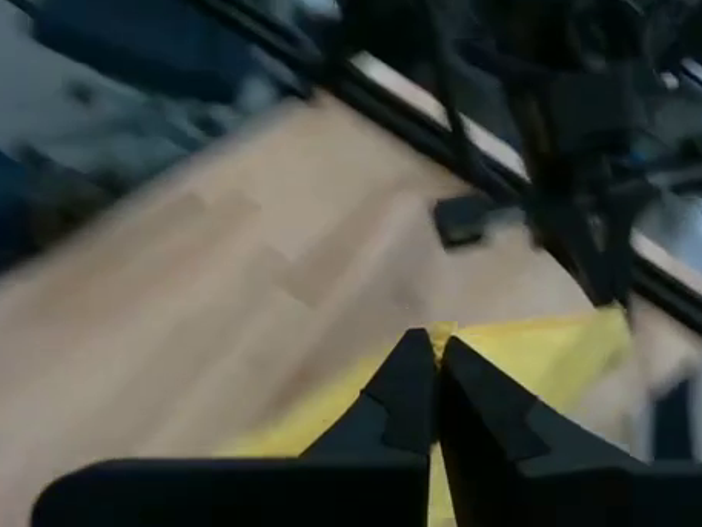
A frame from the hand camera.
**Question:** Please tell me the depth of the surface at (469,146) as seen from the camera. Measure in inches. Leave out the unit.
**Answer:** 27

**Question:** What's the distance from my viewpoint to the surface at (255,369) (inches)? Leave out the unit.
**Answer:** 15

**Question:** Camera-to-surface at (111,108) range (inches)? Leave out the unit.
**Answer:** 67

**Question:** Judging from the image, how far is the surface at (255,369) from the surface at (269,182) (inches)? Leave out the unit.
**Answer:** 9

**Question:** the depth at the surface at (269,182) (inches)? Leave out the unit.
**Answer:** 21

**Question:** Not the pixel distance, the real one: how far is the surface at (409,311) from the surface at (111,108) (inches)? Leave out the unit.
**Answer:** 62

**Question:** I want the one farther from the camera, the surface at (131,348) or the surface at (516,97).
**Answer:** surface at (131,348)

